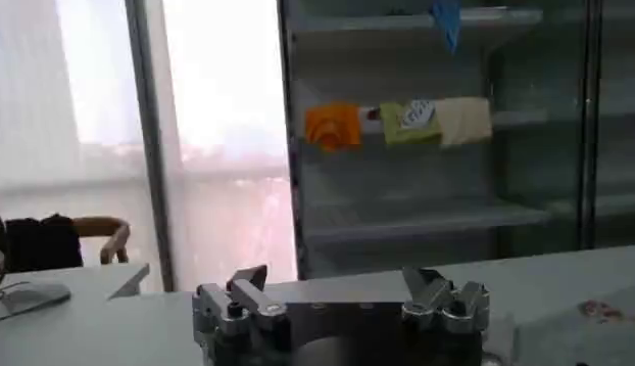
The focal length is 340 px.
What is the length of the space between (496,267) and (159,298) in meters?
0.61

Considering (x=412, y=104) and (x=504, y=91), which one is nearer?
(x=412, y=104)

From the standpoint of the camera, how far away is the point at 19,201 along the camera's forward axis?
1680 mm

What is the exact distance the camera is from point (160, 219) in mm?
1696

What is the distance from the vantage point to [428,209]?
135.7 centimetres

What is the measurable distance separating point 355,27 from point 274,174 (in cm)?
80.7

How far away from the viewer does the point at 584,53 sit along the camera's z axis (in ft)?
3.46

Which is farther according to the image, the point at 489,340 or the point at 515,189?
the point at 515,189

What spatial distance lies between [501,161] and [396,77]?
1.967 feet

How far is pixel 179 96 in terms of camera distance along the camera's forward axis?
164.7 cm

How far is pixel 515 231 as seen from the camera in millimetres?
1463

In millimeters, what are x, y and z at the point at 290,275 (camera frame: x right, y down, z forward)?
(-142, 481, 1746)

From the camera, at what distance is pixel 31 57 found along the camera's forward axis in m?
1.60

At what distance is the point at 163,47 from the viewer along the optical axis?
5.314 ft

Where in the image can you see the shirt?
[601, 310]

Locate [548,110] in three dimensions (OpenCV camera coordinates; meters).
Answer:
(0.827, -0.257, 1.206)

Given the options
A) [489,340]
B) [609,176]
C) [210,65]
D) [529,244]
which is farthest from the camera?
[210,65]

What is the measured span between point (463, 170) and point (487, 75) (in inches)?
17.26
